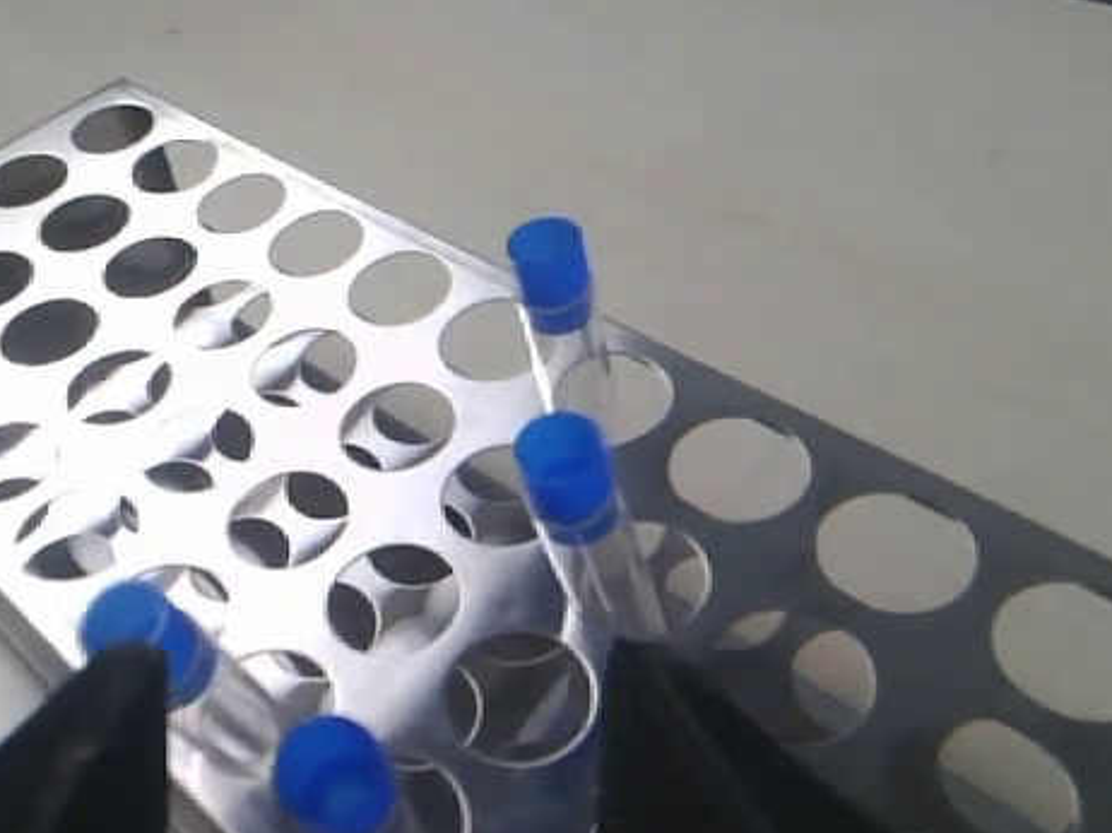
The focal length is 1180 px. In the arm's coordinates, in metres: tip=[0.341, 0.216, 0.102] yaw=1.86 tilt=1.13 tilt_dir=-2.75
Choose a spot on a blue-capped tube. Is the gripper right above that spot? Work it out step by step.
Blue-capped tube: pixel (564, 451)
Where the gripper would land: (406, 778)
Error right in the picture ≈ 0.022 m
Error up in the picture ≈ 0.037 m
Picture right, in the arm's axes = (cos(yaw), sin(yaw)) = (cos(1.86), sin(1.86)) = (-0.285, 0.958)
Picture up, in the arm's axes = (-sin(yaw), cos(yaw)) = (-0.958, -0.285)
Move = error right × picture right + error up × picture up = 0.022 × (-0.285, 0.958) + 0.037 × (-0.958, -0.285) = (-0.042, 0.011) m
Target = tip + move = (0.341, 0.216) + (-0.042, 0.011) = (0.299, 0.227) m
Length of the move = √((-0.042)² + 0.011²) = 0.043 m
Lined up (within 0.02 m)? 0.043 ≥ 0.02, so no
